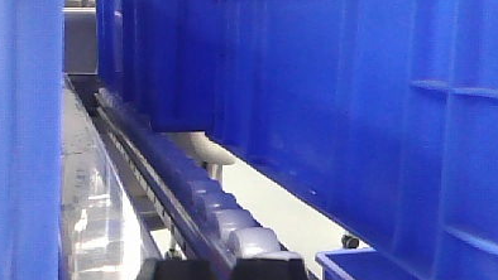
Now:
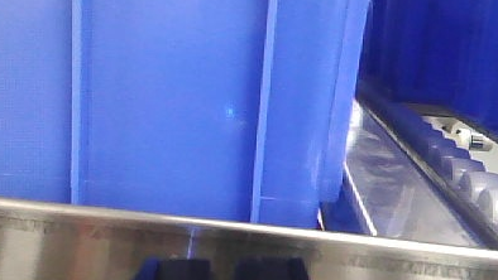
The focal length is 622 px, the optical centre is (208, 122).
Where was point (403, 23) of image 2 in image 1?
[154, 47]
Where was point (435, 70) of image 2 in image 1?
[192, 95]
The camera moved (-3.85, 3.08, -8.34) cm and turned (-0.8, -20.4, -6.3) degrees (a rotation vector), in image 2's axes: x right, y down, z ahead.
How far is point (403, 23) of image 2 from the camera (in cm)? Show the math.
In image 1: (154, 47)
Lens distortion: small
With the camera's turn undone = (154, 47) rotated by (0.8, 20.4, 6.3) degrees = (389, 42)
Parallax in y = 42 - 23 = 19 px
Pixels from centre = 42 - 122 = -80 px
Depth = (focal length × move down - pixels from centre × move ahead) / parallax = (622 × 3.08 - (-80) × (-8.34)) / 19 = (1915.76 - 667.2) / 19 = 1248.56 / 19 = 65.7 cm
